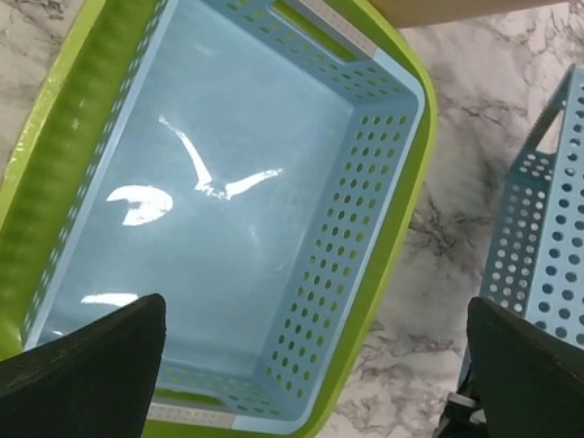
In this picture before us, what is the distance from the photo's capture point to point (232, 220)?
1.428 feet

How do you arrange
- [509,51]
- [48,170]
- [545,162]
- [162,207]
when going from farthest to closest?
[509,51]
[545,162]
[162,207]
[48,170]

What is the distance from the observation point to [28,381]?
0.087 meters

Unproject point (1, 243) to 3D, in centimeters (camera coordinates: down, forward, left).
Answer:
(1.3, 28.7, 15.5)

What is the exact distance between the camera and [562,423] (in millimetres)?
81

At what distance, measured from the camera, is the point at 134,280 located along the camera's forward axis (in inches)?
15.73

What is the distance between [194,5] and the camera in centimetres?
39.5

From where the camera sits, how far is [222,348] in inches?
17.51

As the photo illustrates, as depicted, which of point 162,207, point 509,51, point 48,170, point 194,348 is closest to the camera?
point 48,170

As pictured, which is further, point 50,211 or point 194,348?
point 194,348

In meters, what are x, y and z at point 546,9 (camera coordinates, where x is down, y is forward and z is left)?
(-0.264, 0.626, -0.321)

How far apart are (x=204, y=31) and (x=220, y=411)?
281 millimetres

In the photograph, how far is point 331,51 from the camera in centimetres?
40.2

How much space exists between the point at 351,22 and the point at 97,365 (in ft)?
1.110

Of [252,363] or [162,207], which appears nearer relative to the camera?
[162,207]

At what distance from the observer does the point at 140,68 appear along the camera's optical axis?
30.0 cm

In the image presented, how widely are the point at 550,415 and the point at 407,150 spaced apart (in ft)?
1.119

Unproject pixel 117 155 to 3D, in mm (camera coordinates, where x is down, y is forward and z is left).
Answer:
(-45, 382, 124)

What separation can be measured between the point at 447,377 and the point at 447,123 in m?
0.312

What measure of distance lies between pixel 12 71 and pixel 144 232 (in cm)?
13.5

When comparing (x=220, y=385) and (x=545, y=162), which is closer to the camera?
(x=220, y=385)

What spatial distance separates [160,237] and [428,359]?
357 millimetres

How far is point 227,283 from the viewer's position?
440 millimetres
